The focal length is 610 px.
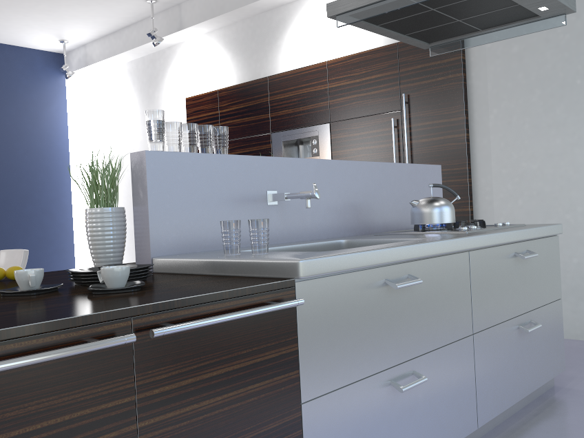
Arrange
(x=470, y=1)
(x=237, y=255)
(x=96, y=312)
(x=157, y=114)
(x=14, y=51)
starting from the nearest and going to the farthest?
1. (x=96, y=312)
2. (x=237, y=255)
3. (x=157, y=114)
4. (x=470, y=1)
5. (x=14, y=51)

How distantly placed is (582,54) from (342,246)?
273 cm

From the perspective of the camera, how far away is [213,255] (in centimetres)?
212

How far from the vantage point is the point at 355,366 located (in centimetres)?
196

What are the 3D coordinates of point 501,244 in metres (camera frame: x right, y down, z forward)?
(0.97, 0.12, 2.83)

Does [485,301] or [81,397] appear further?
[485,301]

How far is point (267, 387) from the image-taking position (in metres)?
1.67

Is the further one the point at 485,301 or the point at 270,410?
the point at 485,301

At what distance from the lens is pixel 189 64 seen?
24.2 ft

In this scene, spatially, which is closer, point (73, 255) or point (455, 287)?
point (455, 287)

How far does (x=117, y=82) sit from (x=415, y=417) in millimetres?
7333

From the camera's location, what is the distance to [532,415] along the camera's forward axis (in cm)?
296

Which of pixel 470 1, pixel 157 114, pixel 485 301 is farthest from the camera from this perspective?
pixel 470 1

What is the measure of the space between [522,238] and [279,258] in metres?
1.60

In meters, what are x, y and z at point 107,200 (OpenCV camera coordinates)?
(-0.71, -0.07, 2.34)

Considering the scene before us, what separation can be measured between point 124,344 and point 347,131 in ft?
15.2

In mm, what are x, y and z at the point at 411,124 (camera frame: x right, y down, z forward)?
(1039, -817, 5286)

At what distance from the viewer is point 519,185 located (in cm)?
473

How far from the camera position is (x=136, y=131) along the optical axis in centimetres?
819

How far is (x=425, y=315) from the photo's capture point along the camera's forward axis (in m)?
2.29

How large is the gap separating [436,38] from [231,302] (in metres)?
2.62

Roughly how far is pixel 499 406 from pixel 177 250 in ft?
5.27

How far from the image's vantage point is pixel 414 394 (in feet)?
7.28
